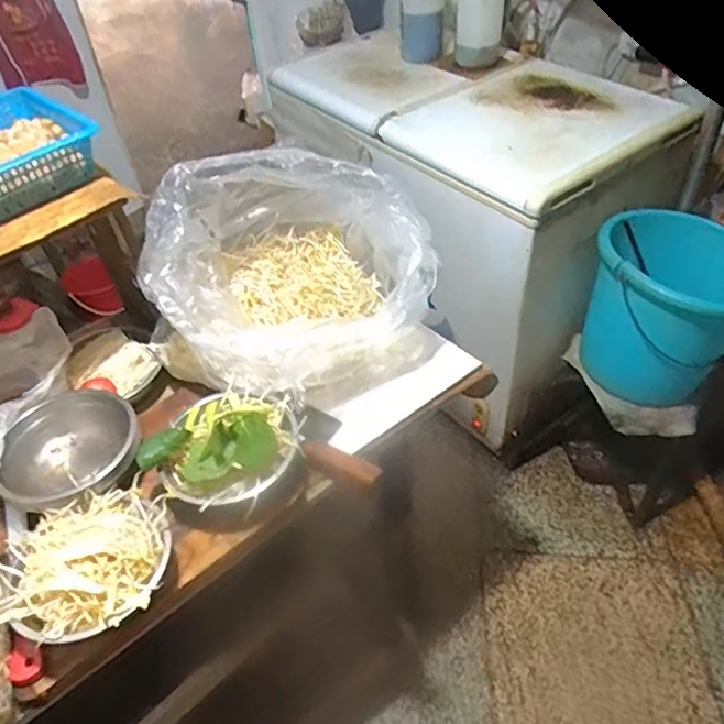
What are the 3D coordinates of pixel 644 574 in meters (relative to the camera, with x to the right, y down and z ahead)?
(0.676, 0.510, 1.526)

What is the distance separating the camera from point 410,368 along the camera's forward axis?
3.329 feet

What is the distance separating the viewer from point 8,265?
1.98 metres

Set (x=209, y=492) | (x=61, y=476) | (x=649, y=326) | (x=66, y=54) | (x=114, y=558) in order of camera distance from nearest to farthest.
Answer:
(x=114, y=558), (x=209, y=492), (x=61, y=476), (x=649, y=326), (x=66, y=54)

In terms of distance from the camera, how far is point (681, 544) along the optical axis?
1.58 m

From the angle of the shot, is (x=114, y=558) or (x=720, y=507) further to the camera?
(x=720, y=507)

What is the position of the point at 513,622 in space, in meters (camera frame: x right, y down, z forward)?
(0.346, 0.595, 1.457)

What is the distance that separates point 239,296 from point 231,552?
17.21 inches

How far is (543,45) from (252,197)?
1.19 metres

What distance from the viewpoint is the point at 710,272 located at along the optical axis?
1327 mm

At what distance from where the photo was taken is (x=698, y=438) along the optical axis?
169.3cm

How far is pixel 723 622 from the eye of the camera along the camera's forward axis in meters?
1.45

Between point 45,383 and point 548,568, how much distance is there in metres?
1.21

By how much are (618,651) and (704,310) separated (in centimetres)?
76.4

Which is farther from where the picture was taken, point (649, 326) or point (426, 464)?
point (426, 464)

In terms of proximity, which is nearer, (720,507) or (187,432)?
(187,432)

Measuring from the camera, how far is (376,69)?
5.700 ft

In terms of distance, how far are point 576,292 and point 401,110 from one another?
1.964 ft

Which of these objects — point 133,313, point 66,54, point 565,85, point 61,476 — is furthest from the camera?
point 66,54

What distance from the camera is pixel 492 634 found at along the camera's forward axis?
1437 mm

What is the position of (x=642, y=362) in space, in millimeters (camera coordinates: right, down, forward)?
(596, 1, 1356)

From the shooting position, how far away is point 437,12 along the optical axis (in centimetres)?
168.5

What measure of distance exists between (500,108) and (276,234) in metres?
0.65
